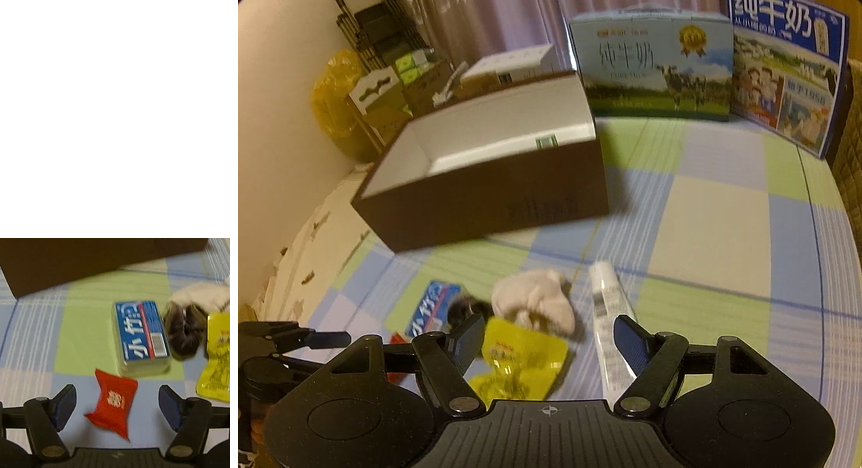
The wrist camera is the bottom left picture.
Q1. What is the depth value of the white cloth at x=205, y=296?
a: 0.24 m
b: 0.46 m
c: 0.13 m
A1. a

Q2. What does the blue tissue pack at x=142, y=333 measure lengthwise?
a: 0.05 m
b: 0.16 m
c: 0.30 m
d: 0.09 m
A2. d

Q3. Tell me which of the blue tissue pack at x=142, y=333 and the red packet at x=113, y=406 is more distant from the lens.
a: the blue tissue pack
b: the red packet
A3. a

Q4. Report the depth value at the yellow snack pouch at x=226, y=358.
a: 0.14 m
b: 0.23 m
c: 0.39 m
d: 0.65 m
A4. b

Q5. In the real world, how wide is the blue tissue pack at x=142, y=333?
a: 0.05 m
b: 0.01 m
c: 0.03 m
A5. a

